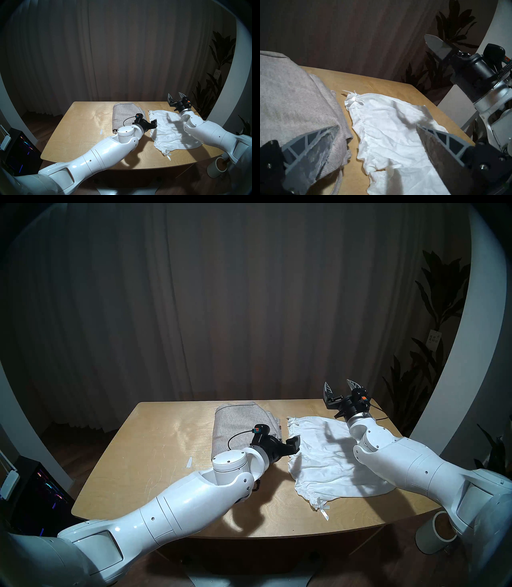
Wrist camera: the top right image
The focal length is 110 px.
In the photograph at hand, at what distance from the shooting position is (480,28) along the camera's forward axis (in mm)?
841

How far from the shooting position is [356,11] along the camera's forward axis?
704 mm

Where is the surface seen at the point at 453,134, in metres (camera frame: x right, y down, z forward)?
(0.260, 0.140, 0.408)

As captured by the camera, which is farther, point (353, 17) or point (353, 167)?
point (353, 17)

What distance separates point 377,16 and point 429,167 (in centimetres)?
97.4

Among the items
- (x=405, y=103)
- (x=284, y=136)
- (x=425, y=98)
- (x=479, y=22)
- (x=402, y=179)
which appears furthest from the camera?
(x=479, y=22)

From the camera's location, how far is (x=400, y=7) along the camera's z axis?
834mm

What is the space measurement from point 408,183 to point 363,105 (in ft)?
0.629

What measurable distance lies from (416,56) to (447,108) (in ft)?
2.537

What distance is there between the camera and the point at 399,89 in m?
0.529

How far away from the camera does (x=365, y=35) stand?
0.843 meters

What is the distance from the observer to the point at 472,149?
0.191 feet

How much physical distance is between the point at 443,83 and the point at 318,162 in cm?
121.3

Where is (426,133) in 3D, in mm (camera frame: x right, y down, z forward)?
(35, 31, 95)

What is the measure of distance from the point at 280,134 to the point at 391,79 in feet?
4.136

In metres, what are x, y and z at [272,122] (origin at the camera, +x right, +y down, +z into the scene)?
(-0.103, 0.023, 0.080)

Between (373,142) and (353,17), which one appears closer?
(373,142)

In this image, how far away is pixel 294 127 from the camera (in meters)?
0.085

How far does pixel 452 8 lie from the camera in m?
0.834

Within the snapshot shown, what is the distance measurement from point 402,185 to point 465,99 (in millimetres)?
691

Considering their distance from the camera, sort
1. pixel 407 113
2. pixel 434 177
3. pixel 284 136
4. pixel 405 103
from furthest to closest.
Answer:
1. pixel 405 103
2. pixel 407 113
3. pixel 434 177
4. pixel 284 136

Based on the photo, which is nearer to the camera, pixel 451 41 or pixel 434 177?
pixel 434 177

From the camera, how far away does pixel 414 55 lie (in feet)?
4.085
